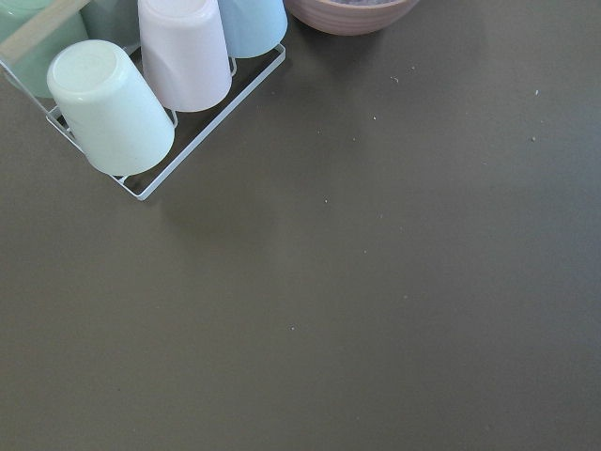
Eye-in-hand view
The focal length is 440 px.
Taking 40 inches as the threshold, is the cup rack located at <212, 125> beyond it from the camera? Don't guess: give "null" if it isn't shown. No.
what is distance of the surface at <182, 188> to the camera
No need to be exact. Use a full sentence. Relative to the camera, the surface at <182, 188> sits at a depth of 18 inches.
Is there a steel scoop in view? No.
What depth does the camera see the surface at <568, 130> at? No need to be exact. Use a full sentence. In this image, the depth of the surface at <568, 130> is roughly 20 inches.
